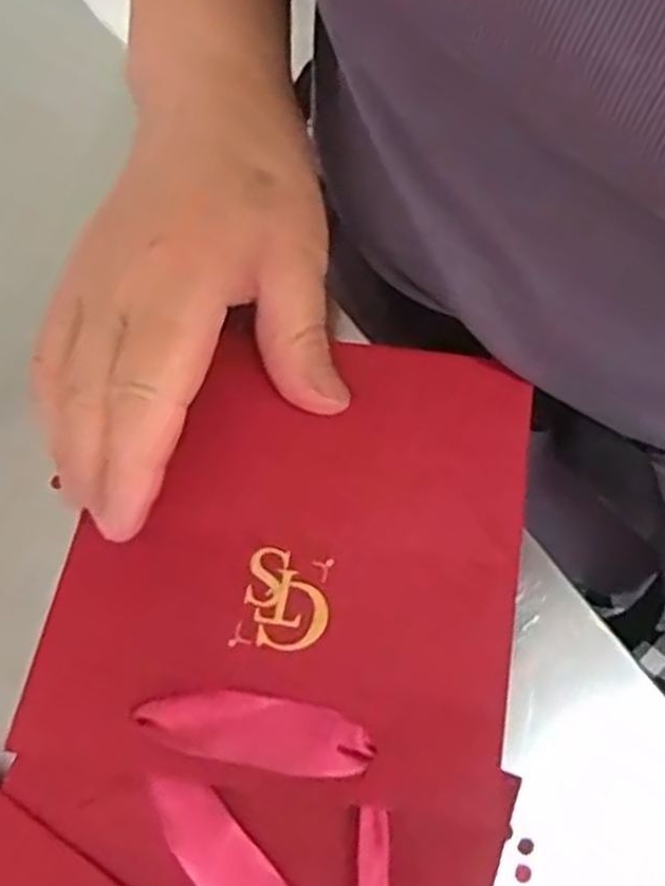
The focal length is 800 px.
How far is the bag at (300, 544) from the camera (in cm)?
24.8
